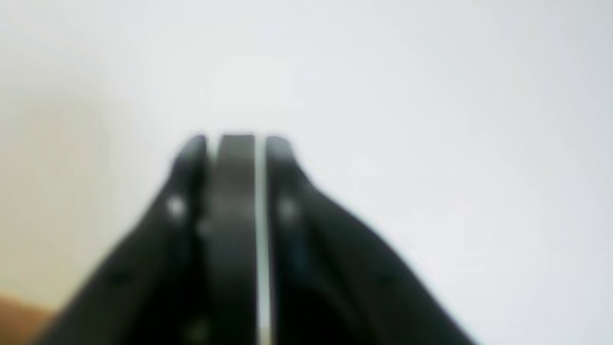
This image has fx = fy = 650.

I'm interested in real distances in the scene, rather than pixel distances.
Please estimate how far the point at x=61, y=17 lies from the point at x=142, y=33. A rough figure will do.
2cm
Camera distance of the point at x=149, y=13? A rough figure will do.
19cm
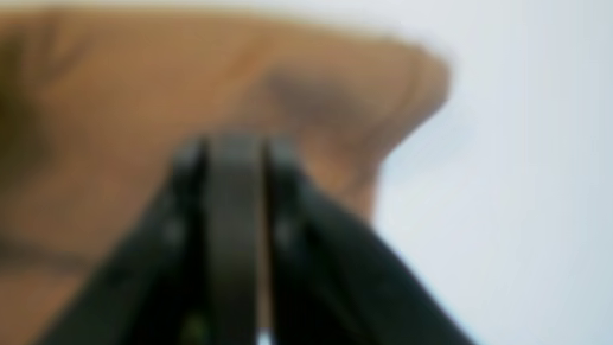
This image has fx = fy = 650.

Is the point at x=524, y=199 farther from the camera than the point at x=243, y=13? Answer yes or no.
yes
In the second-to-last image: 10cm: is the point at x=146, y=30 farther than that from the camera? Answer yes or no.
yes
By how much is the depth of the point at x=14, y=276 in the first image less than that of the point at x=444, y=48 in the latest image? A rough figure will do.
14cm
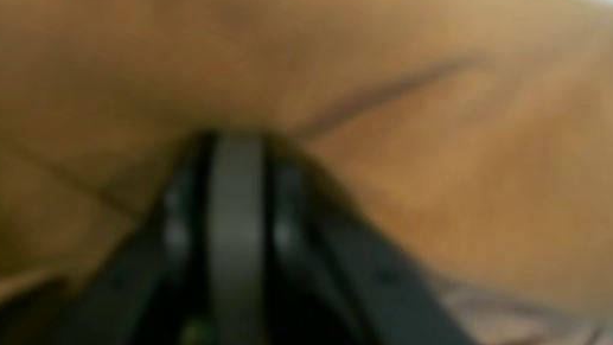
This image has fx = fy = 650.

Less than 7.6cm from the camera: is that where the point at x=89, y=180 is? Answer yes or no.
no
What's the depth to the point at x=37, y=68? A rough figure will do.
11cm
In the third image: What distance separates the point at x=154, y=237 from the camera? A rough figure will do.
9cm
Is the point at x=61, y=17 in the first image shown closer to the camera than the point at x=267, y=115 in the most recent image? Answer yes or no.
no
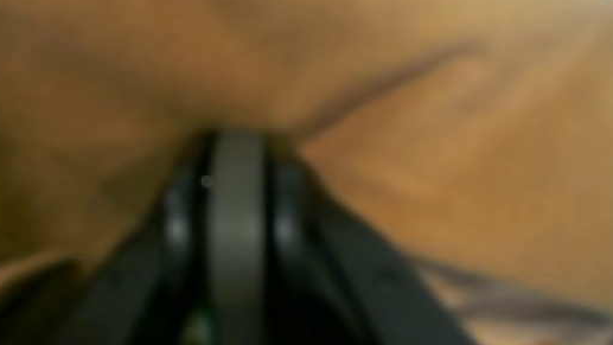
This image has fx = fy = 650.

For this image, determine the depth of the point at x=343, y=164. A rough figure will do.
12cm
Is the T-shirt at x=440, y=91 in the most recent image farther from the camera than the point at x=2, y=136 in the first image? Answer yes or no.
no
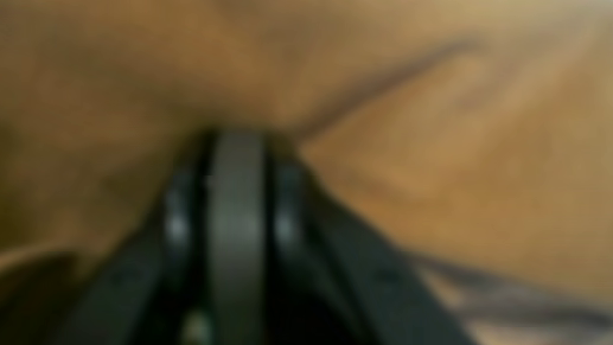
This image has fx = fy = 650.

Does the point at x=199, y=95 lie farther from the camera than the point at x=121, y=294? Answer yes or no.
yes
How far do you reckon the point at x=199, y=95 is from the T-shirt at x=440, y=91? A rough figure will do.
4cm
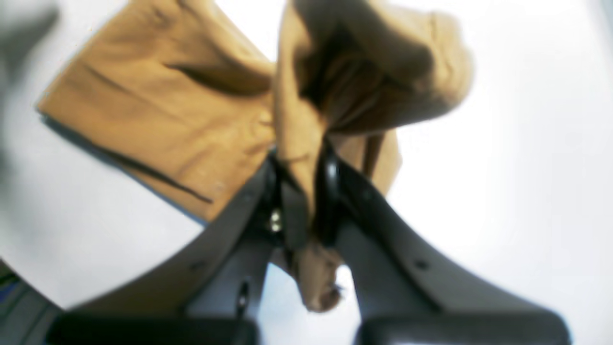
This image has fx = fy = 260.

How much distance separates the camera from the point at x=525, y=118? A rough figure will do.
29cm
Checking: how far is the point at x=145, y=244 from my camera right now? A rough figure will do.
20cm
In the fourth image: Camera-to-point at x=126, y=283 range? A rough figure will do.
8cm
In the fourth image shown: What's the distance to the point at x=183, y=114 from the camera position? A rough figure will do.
12cm
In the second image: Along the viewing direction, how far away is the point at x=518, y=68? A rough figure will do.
31cm
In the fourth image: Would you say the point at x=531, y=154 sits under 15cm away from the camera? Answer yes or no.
yes
